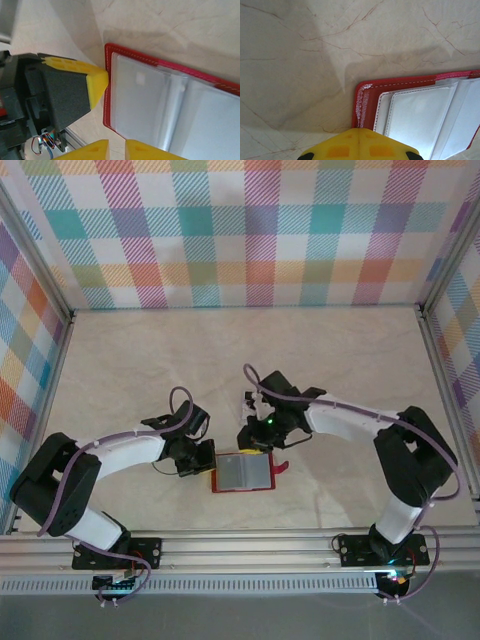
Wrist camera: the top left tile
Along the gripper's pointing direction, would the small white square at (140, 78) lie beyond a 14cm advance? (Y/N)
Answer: N
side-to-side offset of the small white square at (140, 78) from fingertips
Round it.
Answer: 2cm right
